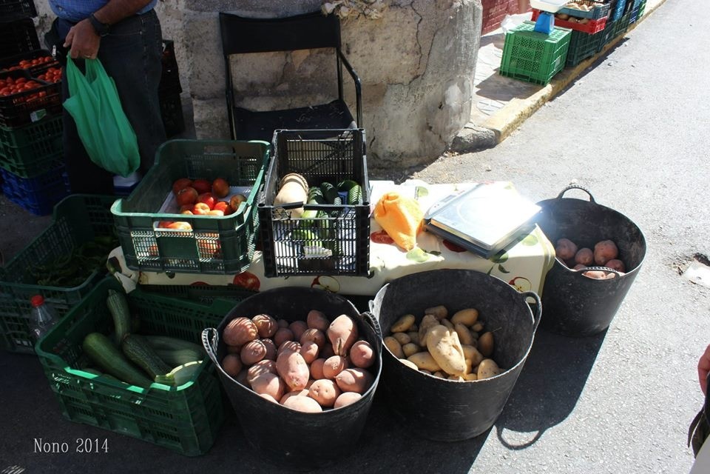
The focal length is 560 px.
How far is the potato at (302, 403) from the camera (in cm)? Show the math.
Endpoints: (282, 403), (322, 409)
Real size ≈ 16.5 cm
Size in pixels = √((322 - 282)² + (409 - 403)²) = 40 px
Depth = focal length × real size / size in pixels = 560 × 16.5 / 40 = 231.0 cm
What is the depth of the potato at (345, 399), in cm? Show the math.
Endpoints: (333, 406), (361, 395)
Real size ≈ 12.5 cm
Size in pixels = √((361 - 333)² + (406 - 395)²) = 30 px
Depth = focal length × real size / size in pixels = 560 × 12.5 / 30 = 233.3 cm
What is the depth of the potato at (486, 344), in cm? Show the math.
Endpoints: (486, 331), (486, 357)
Real size ≈ 12.9 cm
Size in pixels = 357 - 331 = 26 px
Depth = focal length × real size / size in pixels = 560 × 12.9 / 26 = 277.8 cm
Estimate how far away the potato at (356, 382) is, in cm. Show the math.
Endpoints: (334, 380), (372, 380)
Real size ≈ 16.3 cm
Size in pixels = 372 - 334 = 38 px
Depth = focal length × real size / size in pixels = 560 × 16.3 / 38 = 240.2 cm
